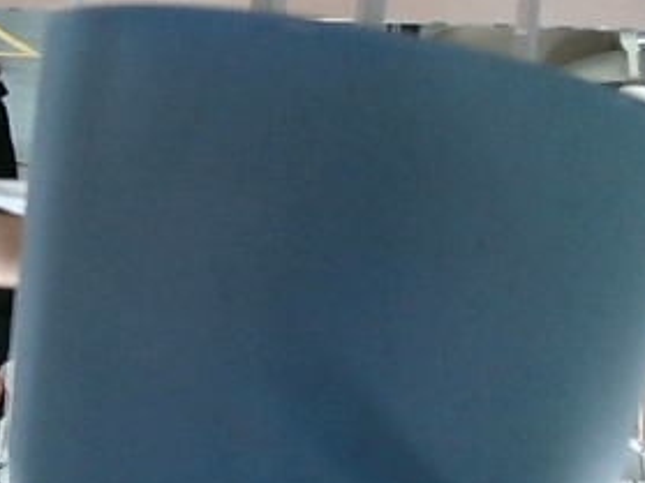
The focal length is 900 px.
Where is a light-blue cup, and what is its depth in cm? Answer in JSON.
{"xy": [350, 269], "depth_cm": 7.9}
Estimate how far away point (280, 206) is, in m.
0.078
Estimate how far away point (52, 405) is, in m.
0.089
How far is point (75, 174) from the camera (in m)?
0.084
